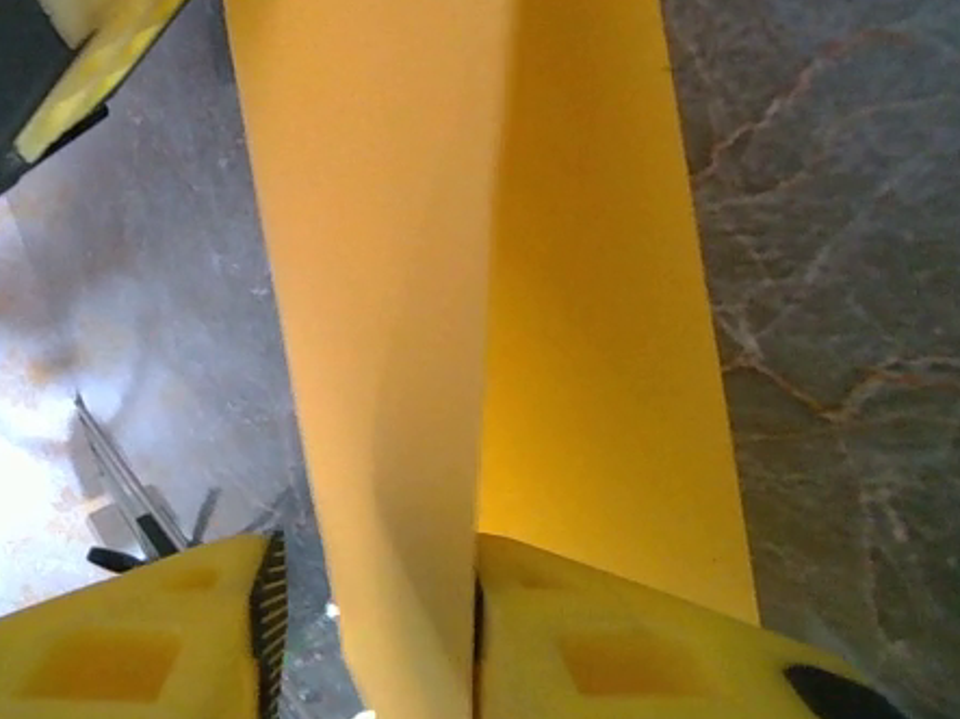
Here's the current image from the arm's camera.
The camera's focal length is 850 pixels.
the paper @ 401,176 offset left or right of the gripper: 5 mm right
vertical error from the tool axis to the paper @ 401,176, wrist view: 31 mm up
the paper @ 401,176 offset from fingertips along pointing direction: 41 mm
